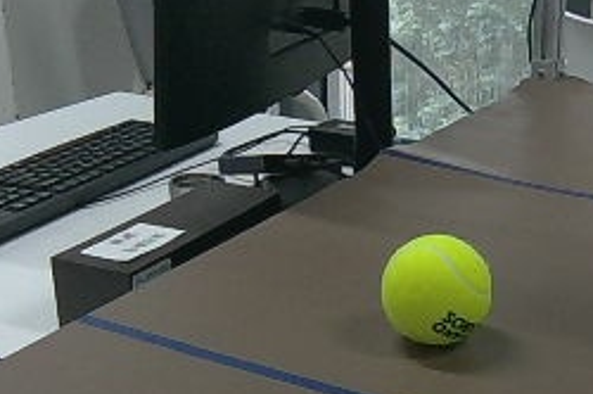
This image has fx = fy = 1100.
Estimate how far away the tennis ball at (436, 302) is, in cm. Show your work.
Actual size ≈ 6.6 cm
Opposite edges: (436, 236), (436, 345)
Size in the image = 345 - 236 = 109 px
Depth = focal length · actual size / size in the image = 1100 · 6.6 / 109 = 66.6 cm
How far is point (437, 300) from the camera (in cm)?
65.9
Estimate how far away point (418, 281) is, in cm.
66.2
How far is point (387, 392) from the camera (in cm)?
63.0
